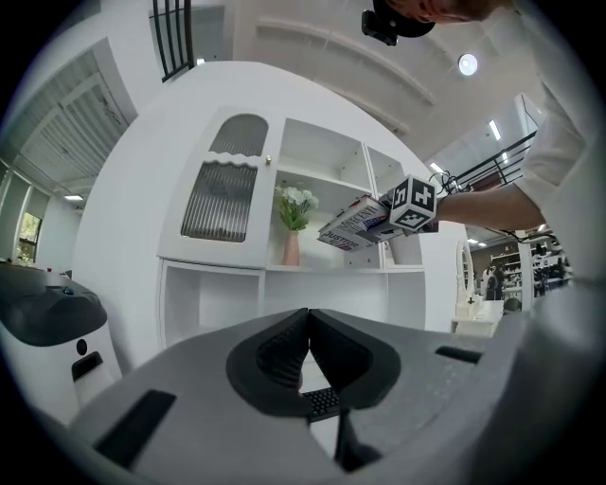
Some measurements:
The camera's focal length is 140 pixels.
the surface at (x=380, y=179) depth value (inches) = 33.1
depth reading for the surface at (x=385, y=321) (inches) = 27.3
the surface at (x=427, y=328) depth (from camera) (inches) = 18.9
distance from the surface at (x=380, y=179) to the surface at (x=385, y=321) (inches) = 34.7
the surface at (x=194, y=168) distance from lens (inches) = 13.4
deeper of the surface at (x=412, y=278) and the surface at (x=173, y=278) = surface at (x=412, y=278)
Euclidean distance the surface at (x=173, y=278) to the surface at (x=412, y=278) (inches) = 37.1
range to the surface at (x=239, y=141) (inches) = 16.1
